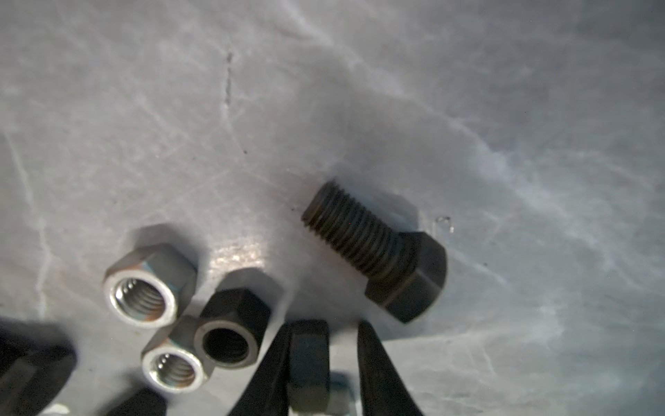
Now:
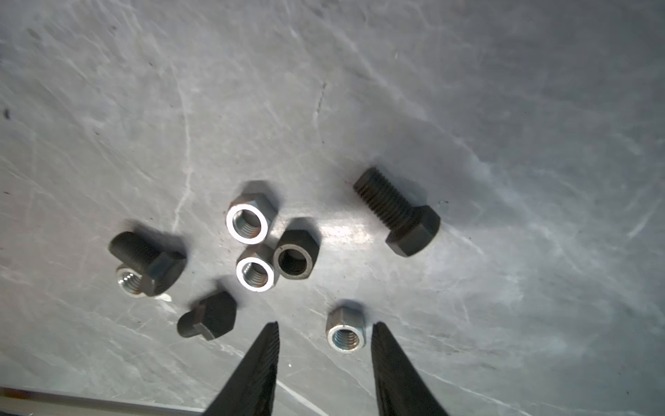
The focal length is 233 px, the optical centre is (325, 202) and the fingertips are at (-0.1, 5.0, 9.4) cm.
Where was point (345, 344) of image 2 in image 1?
out of view
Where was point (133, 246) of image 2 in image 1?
out of view
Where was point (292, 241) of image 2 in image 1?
[219, 316]
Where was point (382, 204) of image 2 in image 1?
[351, 241]
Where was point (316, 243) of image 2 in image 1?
[265, 304]
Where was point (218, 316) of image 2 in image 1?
out of view
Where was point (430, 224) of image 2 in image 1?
[433, 268]
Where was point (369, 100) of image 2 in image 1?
[307, 74]
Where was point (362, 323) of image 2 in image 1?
[349, 397]
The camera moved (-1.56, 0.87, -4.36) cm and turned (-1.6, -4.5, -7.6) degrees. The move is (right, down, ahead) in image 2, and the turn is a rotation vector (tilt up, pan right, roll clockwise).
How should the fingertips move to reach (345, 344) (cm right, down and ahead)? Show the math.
Match in image 1: out of view, so can't triangulate
Depth by eye ≈ 14.9 cm
Right of the camera ≈ 1.3 cm
Down from the camera ≈ 8.5 cm
Offset = (right, down, depth) − fingertips = (1.3, 8.5, 14.9) − (-0.1, 5.0, 9.4) = (1.4, 3.5, 5.5) cm
Would the fingertips close on that exact spot? no
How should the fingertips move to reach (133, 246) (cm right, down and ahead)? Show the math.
Match in image 1: out of view, so can't triangulate
Depth by eye ≈ 14.3 cm
Right of the camera ≈ -11.8 cm
Down from the camera ≈ 2.5 cm
Offset = (right, down, depth) − fingertips = (-11.8, 2.5, 14.3) − (-0.1, 5.0, 9.4) = (-11.7, -2.5, 4.9) cm
Would the fingertips close on that exact spot? no
